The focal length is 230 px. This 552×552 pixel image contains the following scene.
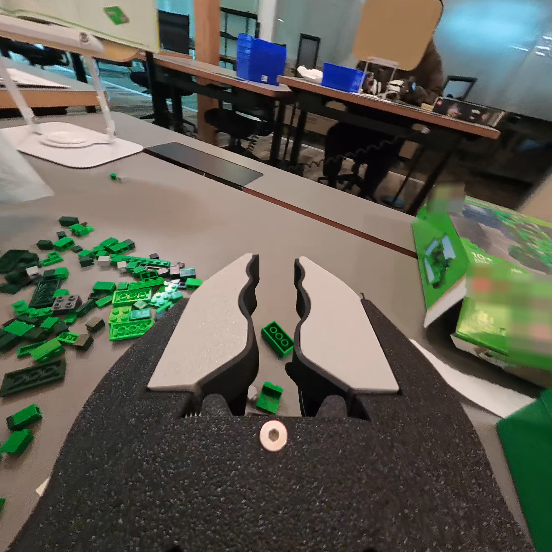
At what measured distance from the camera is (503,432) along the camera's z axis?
0.19 meters

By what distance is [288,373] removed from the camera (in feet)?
0.66

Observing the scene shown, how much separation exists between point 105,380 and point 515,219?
539mm

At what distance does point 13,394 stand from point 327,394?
0.21 metres

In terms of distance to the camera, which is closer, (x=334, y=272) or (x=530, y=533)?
(x=530, y=533)

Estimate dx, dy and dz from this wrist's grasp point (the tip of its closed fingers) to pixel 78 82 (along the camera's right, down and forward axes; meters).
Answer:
(-0.564, -0.542, 0.518)

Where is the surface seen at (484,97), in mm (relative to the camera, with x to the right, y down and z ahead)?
(2307, -1985, 2568)

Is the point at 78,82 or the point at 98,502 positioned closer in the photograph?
the point at 98,502

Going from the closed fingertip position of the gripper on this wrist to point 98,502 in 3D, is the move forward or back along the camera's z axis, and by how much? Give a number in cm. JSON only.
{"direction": "back", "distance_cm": 10.3}

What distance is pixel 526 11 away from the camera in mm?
2169

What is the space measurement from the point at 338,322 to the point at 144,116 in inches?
160.28

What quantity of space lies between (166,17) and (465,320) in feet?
12.56

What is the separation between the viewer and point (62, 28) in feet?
1.09

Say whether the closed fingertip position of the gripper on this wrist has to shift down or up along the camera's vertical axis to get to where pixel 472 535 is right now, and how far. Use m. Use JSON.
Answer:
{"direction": "down", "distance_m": 0.052}

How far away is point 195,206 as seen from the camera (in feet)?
1.23

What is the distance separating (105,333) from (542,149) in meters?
4.29

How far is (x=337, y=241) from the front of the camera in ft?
1.23

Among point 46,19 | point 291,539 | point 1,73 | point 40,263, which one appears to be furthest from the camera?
point 1,73

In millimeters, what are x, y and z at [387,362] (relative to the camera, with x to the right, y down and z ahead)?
(33, 26, 69)

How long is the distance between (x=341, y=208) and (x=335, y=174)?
1.85 metres

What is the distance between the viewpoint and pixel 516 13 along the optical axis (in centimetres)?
219.8

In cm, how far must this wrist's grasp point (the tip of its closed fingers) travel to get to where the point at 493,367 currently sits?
26.9

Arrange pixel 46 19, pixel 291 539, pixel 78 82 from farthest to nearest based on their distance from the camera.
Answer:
pixel 78 82
pixel 46 19
pixel 291 539

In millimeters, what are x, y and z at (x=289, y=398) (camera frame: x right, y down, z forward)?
(11, 98, 187)

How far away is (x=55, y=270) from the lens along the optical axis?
0.744ft

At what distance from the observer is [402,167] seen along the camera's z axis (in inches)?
135.77

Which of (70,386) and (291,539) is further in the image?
(70,386)
